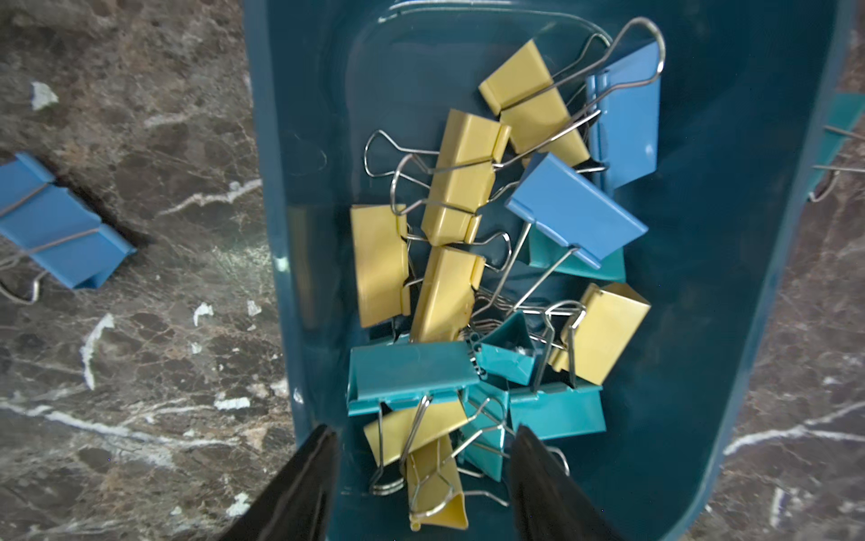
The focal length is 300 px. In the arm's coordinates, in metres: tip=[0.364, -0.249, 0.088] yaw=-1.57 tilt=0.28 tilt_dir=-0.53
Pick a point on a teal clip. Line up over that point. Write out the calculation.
Teal clip: at (560, 412)
Spot straight below the gripper: (412, 387)
Error right in the image ≈ 0.082 m
Error up in the image ≈ -0.036 m
Image right, in the arm's axes = (cos(yaw), sin(yaw)) = (cos(-1.57), sin(-1.57)) = (0.001, -1.000)
Image up, in the arm's axes = (-sin(yaw), cos(yaw)) = (1.000, 0.001)
Move = error right × image right + error up × image up = 0.082 × (0.001, -1.000) + (-0.036) × (1.000, 0.001) = (-0.036, -0.082) m
Target = tip + move = (0.364, -0.249) + (-0.036, -0.082) = (0.328, -0.331) m
Distance to move = √((-0.036)² + (-0.082)²) = 0.090 m
Lined up already (within 0.02 m)? 0.090 ≥ 0.02, so no
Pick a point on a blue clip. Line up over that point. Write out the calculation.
Blue clip: at (554, 199)
Spot straight below the gripper: (412, 387)
Error right in the image ≈ 0.063 m
Error up in the image ≈ 0.069 m
Image right, in the arm's axes = (cos(yaw), sin(yaw)) = (cos(-1.57), sin(-1.57)) = (0.001, -1.000)
Image up, in the arm's axes = (-sin(yaw), cos(yaw)) = (1.000, 0.001)
Move = error right × image right + error up × image up = 0.063 × (0.001, -1.000) + 0.069 × (1.000, 0.001) = (0.069, -0.063) m
Target = tip + move = (0.364, -0.249) + (0.069, -0.063) = (0.433, -0.312) m
Distance to move = √(0.069² + (-0.063)²) = 0.093 m
Lined up already (within 0.02 m)? 0.093 ≥ 0.02, so no
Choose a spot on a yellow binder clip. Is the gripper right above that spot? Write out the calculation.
Yellow binder clip: at (617, 309)
Spot straight below the gripper: (412, 387)
Error right in the image ≈ 0.098 m
Error up in the image ≈ 0.022 m
Image right, in the arm's axes = (cos(yaw), sin(yaw)) = (cos(-1.57), sin(-1.57)) = (0.001, -1.000)
Image up, in the arm's axes = (-sin(yaw), cos(yaw)) = (1.000, 0.001)
Move = error right × image right + error up × image up = 0.098 × (0.001, -1.000) + 0.022 × (1.000, 0.001) = (0.022, -0.098) m
Target = tip + move = (0.364, -0.249) + (0.022, -0.098) = (0.386, -0.347) m
Distance to move = √(0.022² + (-0.098)²) = 0.100 m
Lined up (within 0.02 m)? 0.100 ≥ 0.02, so no
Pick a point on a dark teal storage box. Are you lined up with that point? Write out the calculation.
Dark teal storage box: at (356, 66)
Spot straight below the gripper: (412, 387)
Error right in the image ≈ -0.018 m
Error up in the image ≈ 0.121 m
Image right, in the arm's axes = (cos(yaw), sin(yaw)) = (cos(-1.57), sin(-1.57)) = (0.001, -1.000)
Image up, in the arm's axes = (-sin(yaw), cos(yaw)) = (1.000, 0.001)
Move = error right × image right + error up × image up = -0.018 × (0.001, -1.000) + 0.121 × (1.000, 0.001) = (0.121, 0.018) m
Target = tip + move = (0.364, -0.249) + (0.121, 0.018) = (0.485, -0.231) m
Distance to move = √(0.121² + 0.018²) = 0.122 m
Lined up (within 0.02 m)? 0.122 ≥ 0.02, so no
